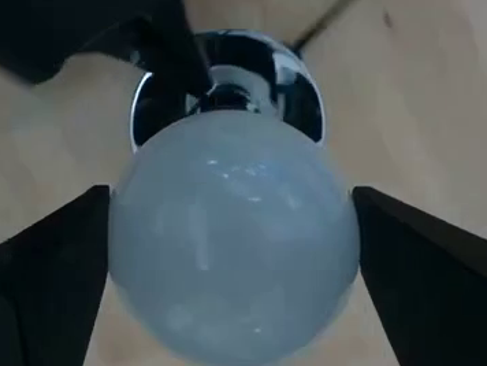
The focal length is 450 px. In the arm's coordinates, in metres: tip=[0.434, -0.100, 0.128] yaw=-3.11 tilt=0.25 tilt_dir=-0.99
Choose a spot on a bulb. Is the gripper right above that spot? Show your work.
Bulb: at (234, 225)
Spot straight below the gripper: (230, 199)
Gap right in the image ≈ 0.001 m
Gap up in the image ≈ 0.000 m
Image right, in the arm's axes = (cos(yaw), sin(yaw)) = (cos(-3.11), sin(-3.11)) = (-1.000, -0.032)
Image up, in the arm's axes = (-sin(yaw), cos(yaw)) = (0.032, -1.000)
Move = gap right · image right + gap up · image up = 0.001 · (-1.000, -0.032) + 0.000 · (0.032, -1.000) = (-0.001, 0.000) m
Goal = tip + move = (0.434, -0.100) + (-0.001, 0.000) = (0.433, -0.100) m
Distance to move = √((-0.001)² + 0.000²) = 0.001 m
Lined up (within 0.02 m)? 0.001 < 0.02, so yes
